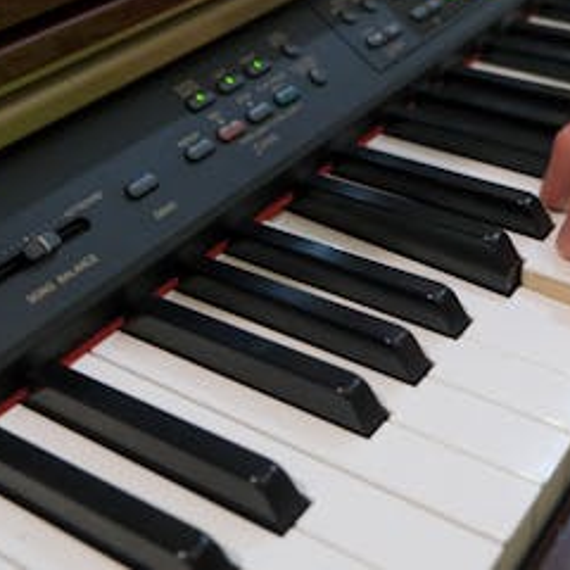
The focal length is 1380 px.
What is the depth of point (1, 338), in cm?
40.5
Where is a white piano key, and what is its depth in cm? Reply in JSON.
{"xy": [355, 452], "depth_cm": 39.8}
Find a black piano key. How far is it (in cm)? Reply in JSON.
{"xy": [172, 447], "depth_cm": 39.5}
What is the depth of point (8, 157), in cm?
43.3
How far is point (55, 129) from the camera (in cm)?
44.9
